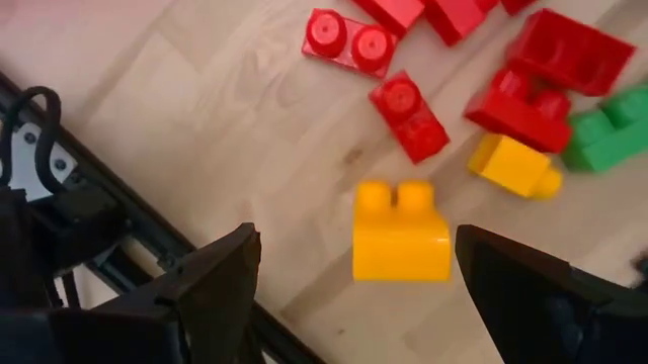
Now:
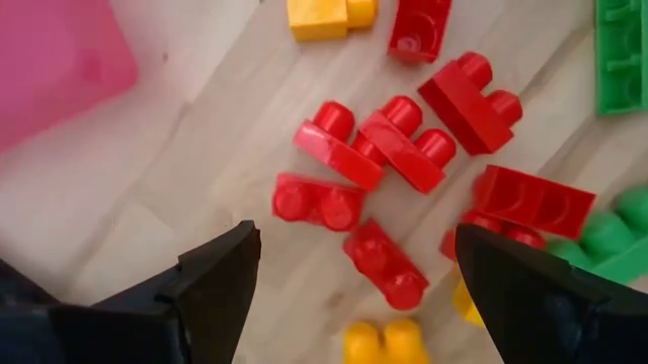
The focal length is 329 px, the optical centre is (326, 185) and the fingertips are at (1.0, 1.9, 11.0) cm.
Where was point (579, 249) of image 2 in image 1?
[602, 117]
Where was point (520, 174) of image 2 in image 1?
[564, 18]
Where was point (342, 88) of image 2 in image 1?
out of view
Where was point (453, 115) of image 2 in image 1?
out of view
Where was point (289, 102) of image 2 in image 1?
out of view
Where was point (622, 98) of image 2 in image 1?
out of view
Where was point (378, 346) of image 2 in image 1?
[390, 204]
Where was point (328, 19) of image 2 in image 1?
out of view
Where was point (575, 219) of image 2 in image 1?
[610, 74]
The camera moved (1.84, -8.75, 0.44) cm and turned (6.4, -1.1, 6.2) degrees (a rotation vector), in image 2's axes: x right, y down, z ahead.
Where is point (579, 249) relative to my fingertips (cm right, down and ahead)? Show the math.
In image 1: (602, 117)
Lens distortion: small
Corrected for the turn = (602, 117) rotated by (-6.4, 1.1, -6.2) degrees = (600, 124)
Shift in y = 124 - 249 = -125 px
Pixels from centre = 124 - 185 = -61 px
Depth = (focal length * move down - pixels from centre * move ahead) / shift = (329 * (-8.75) - (-61) * 0.44) / (-125) = (-2878.75 - (-26.84)) / (-125) = -2851.91 / (-125) = 22.8 cm
Right of the camera: about 17.8 cm
Down from the camera: about 4.5 cm
From the fingertips = (right, down, depth) - fingertips = (17.8, 4.5, 22.8) - (1.0, 1.9, 11.0) = (16.8, 2.6, 11.8) cm
Between the fingers? no
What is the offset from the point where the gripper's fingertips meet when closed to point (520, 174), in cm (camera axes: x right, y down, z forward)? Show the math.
In image 1: (564, 18)
Lens distortion: small
Corrected for the turn = (564, 18) rotated by (-6.4, 1.1, -6.2) degrees = (544, 36)
Shift in y = 36 - 174 = -138 px
Pixels from centre = 36 - 185 = -149 px
Depth = (focal length * move down - pixels from centre * move ahead) / shift = (329 * (-8.75) - (-149) * 0.44) / (-138) = (-2878.75 - (-65.56)) / (-138) = -2813.19 / (-138) = 20.4 cm
Right of the camera: about 12.2 cm
Down from the camera: about -0.7 cm
From the fingertips = (right, down, depth) - fingertips = (12.2, -0.7, 20.4) - (1.0, 1.9, 11.0) = (11.2, -2.6, 9.4) cm
Between the fingers? no
